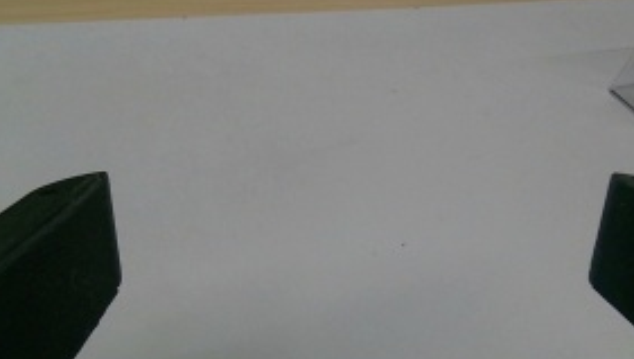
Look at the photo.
(1) Please determine whether pixel (562, 317) is closer to the camera than pixel (400, 53).
a: Yes
b: No
Solution: a
(2) How far is pixel (129, 59) from pixel (533, 263)?
a: 270 millimetres
b: 133 millimetres
Solution: a
(3) Is pixel (129, 59) more remote from the camera than pixel (617, 272)?
a: Yes
b: No
Solution: a
(4) Range to pixel (533, 263)?
a: 405 millimetres
b: 249 millimetres
Solution: b
(5) What is the distance between pixel (562, 317) and pixel (111, 23), measured point to point?
a: 839 millimetres
b: 1331 millimetres
c: 529 millimetres
d: 333 millimetres
Solution: d
(6) Distance, pixel (617, 272) to pixel (229, 77)?
a: 270 millimetres
b: 136 millimetres
Solution: a
(7) Find the distance between pixel (111, 23) and the camera.
a: 646 millimetres
b: 1215 millimetres
c: 2283 millimetres
d: 344 millimetres
Solution: d
